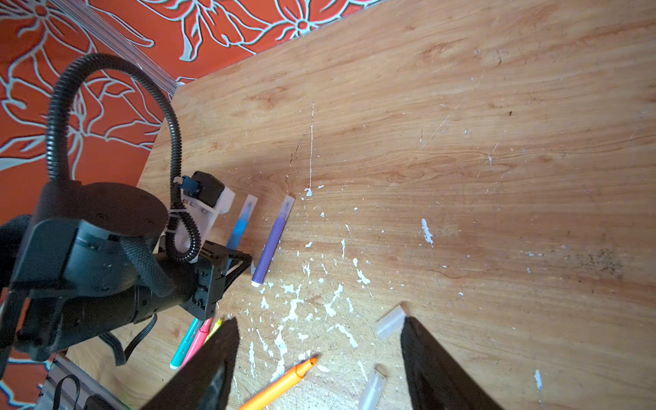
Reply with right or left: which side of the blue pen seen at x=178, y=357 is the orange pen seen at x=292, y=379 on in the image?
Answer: Right
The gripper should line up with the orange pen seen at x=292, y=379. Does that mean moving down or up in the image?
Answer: Down
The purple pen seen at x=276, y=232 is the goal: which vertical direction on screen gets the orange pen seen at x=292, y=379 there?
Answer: Up
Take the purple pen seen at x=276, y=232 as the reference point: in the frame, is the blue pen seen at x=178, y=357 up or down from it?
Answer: Down
